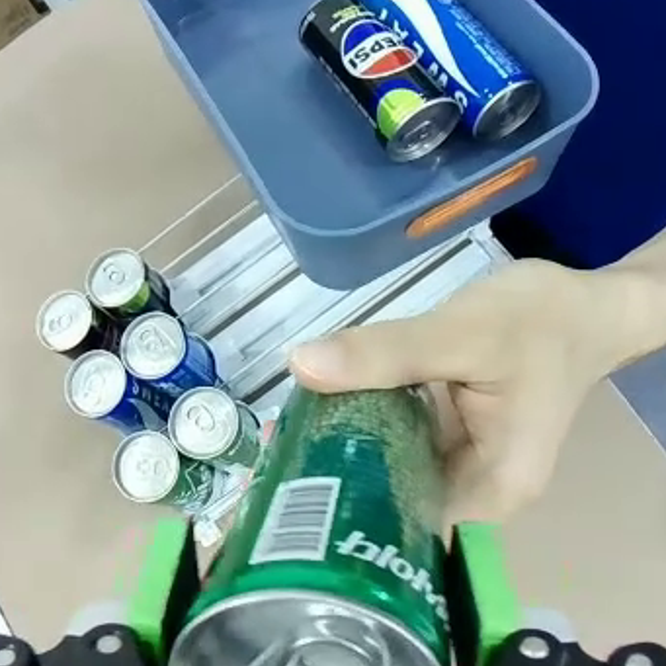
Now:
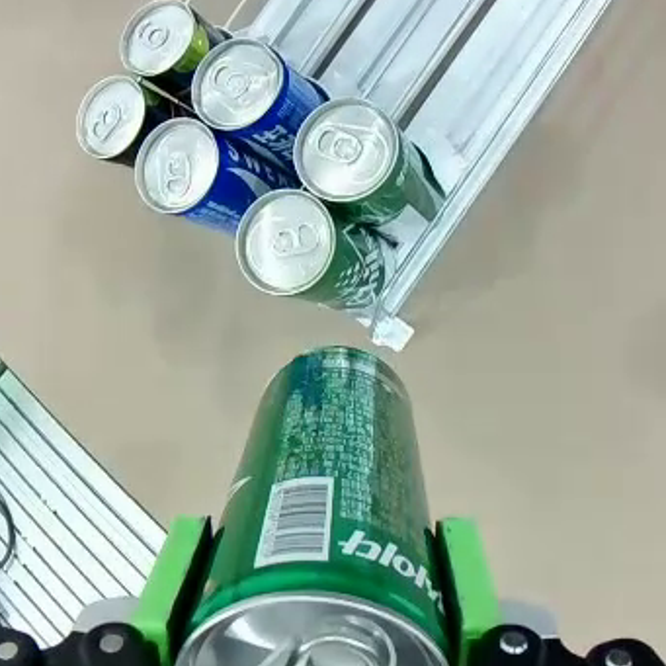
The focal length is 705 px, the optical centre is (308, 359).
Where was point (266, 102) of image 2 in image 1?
[167, 366]
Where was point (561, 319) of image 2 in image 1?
hidden
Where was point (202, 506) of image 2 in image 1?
[34, 602]
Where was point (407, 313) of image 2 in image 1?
[221, 522]
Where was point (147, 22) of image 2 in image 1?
[112, 261]
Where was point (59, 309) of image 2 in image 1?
out of view
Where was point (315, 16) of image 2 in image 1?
[237, 279]
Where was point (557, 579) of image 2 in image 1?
out of view
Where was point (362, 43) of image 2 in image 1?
[261, 315]
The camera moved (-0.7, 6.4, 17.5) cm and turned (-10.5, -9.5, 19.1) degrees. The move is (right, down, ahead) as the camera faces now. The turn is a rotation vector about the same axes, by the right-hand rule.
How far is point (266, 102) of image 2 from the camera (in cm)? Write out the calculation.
In image 1: (167, 366)
Lens distortion: too large to triangulate
Estimated depth ≈ 34.1 cm
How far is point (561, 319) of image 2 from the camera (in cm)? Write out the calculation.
In image 1: hidden, so can't triangulate
Estimated depth ≈ 42.4 cm
